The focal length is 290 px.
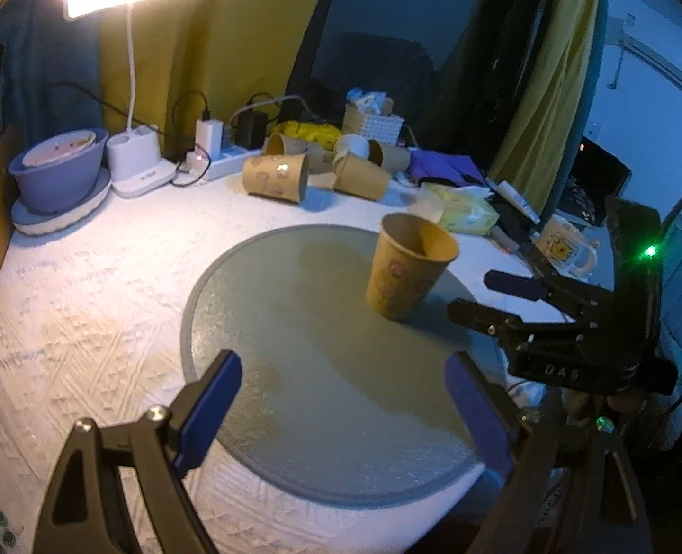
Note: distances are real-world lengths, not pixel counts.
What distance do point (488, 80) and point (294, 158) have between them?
1.060 metres

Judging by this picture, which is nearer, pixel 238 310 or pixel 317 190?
pixel 238 310

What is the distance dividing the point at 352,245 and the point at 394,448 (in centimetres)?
24.1

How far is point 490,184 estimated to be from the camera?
625 mm

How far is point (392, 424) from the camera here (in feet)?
0.650

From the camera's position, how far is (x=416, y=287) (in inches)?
9.71

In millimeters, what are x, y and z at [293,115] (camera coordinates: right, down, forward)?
(-97, -329, 520)

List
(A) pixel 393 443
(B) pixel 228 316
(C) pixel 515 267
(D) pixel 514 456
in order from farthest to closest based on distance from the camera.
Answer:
1. (C) pixel 515 267
2. (B) pixel 228 316
3. (A) pixel 393 443
4. (D) pixel 514 456

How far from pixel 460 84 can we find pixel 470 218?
3.153 feet

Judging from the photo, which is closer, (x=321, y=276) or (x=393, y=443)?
(x=393, y=443)

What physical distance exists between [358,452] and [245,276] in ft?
0.627

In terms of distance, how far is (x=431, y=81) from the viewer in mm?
924

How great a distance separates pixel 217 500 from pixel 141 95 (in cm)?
50.9

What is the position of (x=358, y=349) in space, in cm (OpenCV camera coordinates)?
(1.5, 6.2, 24.5)

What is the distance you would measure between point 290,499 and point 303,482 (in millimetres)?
16

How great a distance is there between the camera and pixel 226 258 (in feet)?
0.952

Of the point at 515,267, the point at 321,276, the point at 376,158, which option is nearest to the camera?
the point at 321,276

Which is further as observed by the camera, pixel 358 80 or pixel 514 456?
pixel 358 80

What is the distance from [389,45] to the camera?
0.690 metres

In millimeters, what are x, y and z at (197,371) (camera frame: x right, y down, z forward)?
(-108, 71, 190)

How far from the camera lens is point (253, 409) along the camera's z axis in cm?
18.3

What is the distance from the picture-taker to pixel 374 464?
17.1 centimetres

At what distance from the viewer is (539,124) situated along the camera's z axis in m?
0.849
